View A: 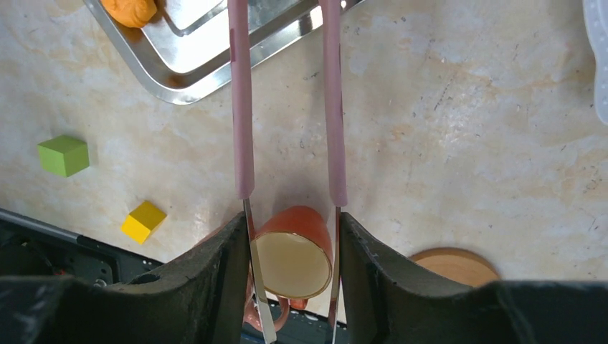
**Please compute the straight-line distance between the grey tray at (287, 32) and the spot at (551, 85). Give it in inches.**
About 6.5 inches.

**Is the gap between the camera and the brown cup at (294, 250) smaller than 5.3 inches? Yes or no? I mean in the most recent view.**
No.

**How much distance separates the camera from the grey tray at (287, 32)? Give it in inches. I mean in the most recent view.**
Maybe 7.7 inches.

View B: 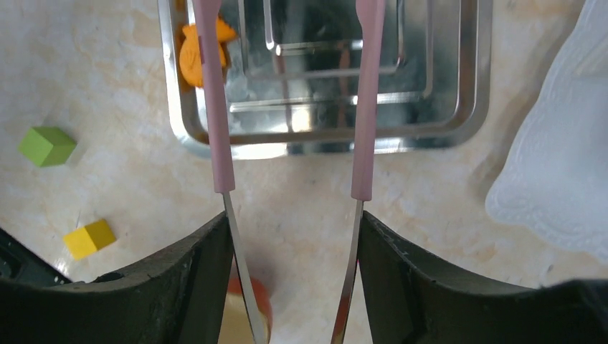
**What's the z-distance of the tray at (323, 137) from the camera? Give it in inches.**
10.3 inches or so.

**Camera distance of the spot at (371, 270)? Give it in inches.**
The spot at (371, 270) sits about 4.6 inches away.

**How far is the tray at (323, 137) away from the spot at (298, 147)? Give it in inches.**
Roughly 0.9 inches in a straight line.

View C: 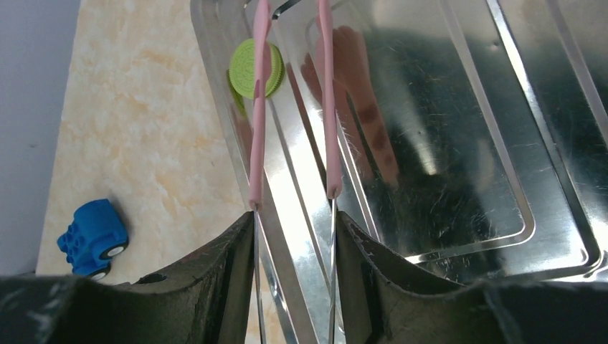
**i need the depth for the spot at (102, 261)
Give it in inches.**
It's 12.5 inches away.

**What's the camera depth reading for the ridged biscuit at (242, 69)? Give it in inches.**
Approximately 9.5 inches.

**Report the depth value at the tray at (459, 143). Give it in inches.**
7.1 inches.

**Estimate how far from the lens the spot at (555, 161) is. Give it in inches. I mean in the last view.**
That's 6.3 inches.

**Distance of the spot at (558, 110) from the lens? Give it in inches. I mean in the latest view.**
Close to 6.2 inches.

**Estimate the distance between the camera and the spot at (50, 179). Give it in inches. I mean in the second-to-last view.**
The camera is 11.4 inches from the spot at (50, 179).

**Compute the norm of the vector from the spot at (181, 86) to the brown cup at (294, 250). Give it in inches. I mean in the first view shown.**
~5.7 inches

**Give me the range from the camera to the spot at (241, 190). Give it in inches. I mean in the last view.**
10.0 inches from the camera.

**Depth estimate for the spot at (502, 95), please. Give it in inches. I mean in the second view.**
It's about 9.8 inches away.

